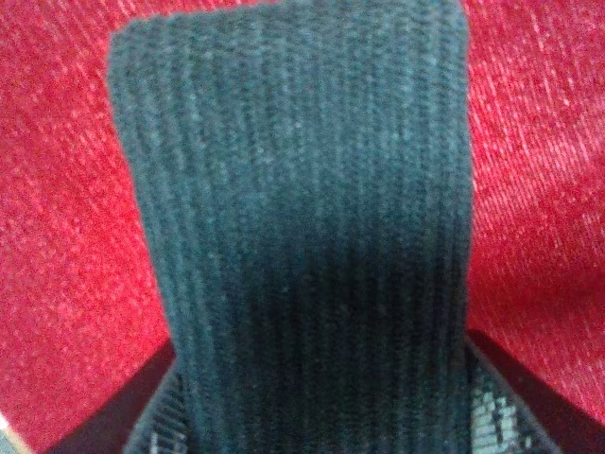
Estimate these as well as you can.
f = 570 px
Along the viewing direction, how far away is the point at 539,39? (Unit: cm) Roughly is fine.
11 cm
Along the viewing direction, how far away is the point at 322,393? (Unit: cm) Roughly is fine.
9 cm
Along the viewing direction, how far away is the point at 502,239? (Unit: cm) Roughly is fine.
13 cm
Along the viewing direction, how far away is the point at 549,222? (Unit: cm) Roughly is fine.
12 cm
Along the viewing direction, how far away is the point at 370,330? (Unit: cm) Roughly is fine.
9 cm
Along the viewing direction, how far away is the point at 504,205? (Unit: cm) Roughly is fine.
12 cm
